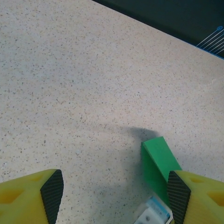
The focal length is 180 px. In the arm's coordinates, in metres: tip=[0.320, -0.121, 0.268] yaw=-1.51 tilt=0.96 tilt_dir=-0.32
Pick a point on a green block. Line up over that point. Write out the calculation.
Green block: pixel (157, 160)
Spot straight below the gripper: (44, 183)
Offset right in the picture ≈ 0.204 m
Offset up in the picture ≈ 0.045 m
Picture right, in the arm's axes = (cos(yaw), sin(yaw)) = (cos(-1.51), sin(-1.51)) = (0.061, -0.998)
Picture up, in the arm's axes = (-sin(yaw), cos(yaw)) = (0.998, 0.061)
Move = offset right × picture right + offset up × picture up = 0.204 × (0.061, -0.998) + 0.045 × (0.998, 0.061) = (0.057, -0.201) m
Goal = tip + move = (0.320, -0.121) + (0.057, -0.201) = (0.377, -0.322) m
Length of the move = √(0.057² + (-0.201)²) = 0.209 m
Lined up before moving (within 0.02 m)? 0.209 ≥ 0.02, so no
